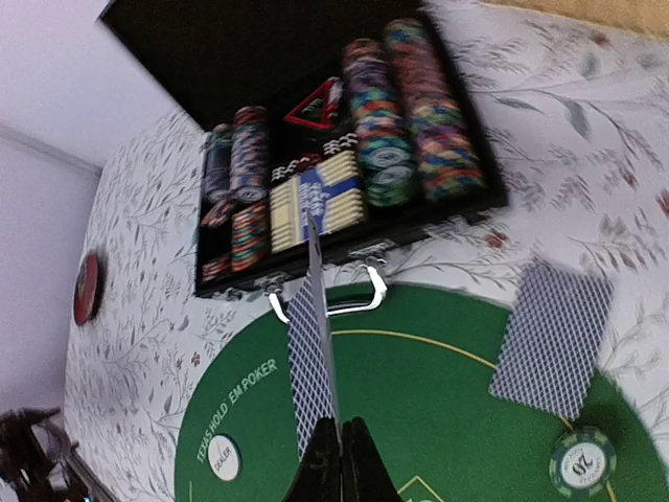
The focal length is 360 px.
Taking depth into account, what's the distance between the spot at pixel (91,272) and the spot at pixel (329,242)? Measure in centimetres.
about 61.4 cm
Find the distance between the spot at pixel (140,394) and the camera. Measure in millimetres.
about 420 mm
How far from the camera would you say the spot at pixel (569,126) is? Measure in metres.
about 0.209 m
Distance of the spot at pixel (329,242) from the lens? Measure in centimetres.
about 25.6 cm
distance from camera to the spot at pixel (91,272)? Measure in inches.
about 24.1 in
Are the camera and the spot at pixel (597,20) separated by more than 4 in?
yes
